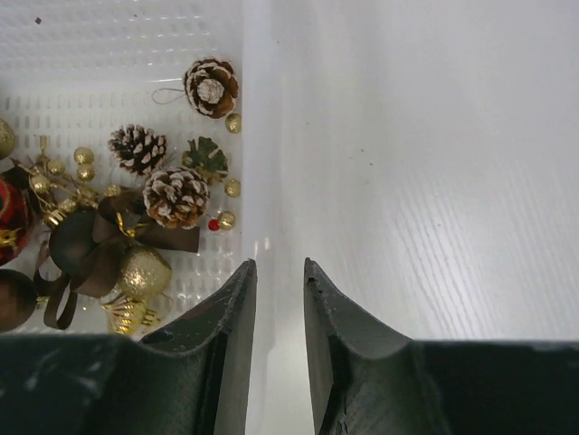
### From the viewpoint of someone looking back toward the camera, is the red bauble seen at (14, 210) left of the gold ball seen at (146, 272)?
No

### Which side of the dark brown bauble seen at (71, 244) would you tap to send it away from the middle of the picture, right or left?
Right

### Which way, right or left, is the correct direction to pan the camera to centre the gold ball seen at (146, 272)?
Left

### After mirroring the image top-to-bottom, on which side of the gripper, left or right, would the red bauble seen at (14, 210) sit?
Left

